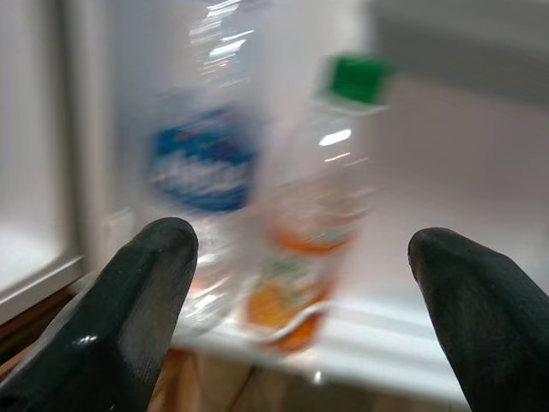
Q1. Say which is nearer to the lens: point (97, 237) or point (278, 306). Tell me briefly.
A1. Between point (97, 237) and point (278, 306), the one that comes first in depth is point (278, 306).

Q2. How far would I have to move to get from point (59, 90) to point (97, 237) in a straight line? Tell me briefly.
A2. Point (97, 237) lies at a distance from point (59, 90) of about 107 mm.

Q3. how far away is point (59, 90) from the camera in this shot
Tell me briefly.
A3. Point (59, 90) appears at a camera distance of 219 mm.

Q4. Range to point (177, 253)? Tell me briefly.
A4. Point (177, 253) is at a depth of 84 mm.

